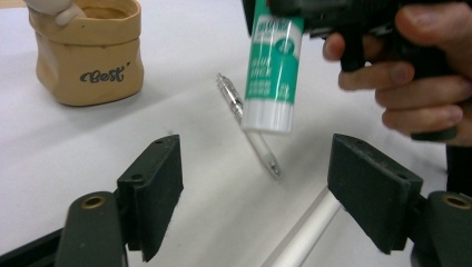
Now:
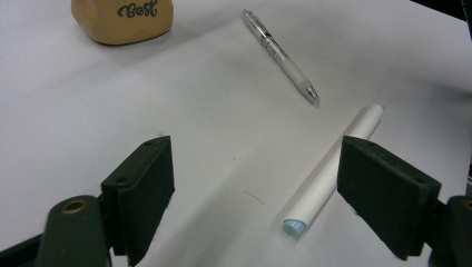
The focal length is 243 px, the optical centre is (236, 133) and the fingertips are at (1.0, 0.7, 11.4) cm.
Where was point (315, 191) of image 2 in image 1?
out of view
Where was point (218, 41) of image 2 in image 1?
[188, 105]
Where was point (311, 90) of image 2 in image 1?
[274, 165]
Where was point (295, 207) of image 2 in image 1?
out of view
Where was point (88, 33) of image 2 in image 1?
[51, 95]
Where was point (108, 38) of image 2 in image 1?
[70, 100]
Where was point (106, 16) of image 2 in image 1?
[68, 81]
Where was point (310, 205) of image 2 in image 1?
out of view
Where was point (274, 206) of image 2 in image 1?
out of view
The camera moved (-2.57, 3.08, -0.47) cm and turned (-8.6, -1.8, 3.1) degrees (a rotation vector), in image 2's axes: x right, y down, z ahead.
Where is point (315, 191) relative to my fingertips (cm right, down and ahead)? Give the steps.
In image 1: out of view, so can't triangulate
Estimated depth: about 15.3 cm
Right of the camera = (x - centre x) * depth / focal length = (315 - 236) * 15.3 / 243 = 5.0 cm
Down from the camera = (y - centre y) * depth / focal length = (191 - 133) * 15.3 / 243 = 3.7 cm
From the fingertips = (right, down, depth) - fingertips = (5.0, 3.7, 15.3) - (1.0, 0.7, 11.4) = (4.0, 3.0, 3.9) cm
Is that point where the fingertips would close? no
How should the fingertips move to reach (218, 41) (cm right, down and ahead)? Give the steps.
In image 1: (188, 105)
Lens distortion: small
With the camera's turn undone = (188, 105) rotated by (8.6, 1.8, -3.1) degrees = (192, 70)
Shift in y = 70 - 41 = 29 px
Pixels from centre = 70 - 133 = -63 px
Depth = (focal length * move down - pixels from centre * move ahead) / shift = (243 * 3.08 - (-63) * (-0.47)) / 29 = (748.44 - 29.61) / 29 = 718.83 / 29 = 24.8 cm
Right of the camera = (x - centre x) * depth / focal length = (218 - 236) * 24.8 / 243 = -1.8 cm
Down from the camera = (y - centre y) * depth / focal length = (41 - 133) * 24.8 / 243 = -9.4 cm
From the fingertips = (right, down, depth) - fingertips = (-1.8, -9.4, 24.8) - (1.0, 0.7, 11.4) = (-2.8, -10.1, 13.4) cm
Is that point where the fingertips would close? no
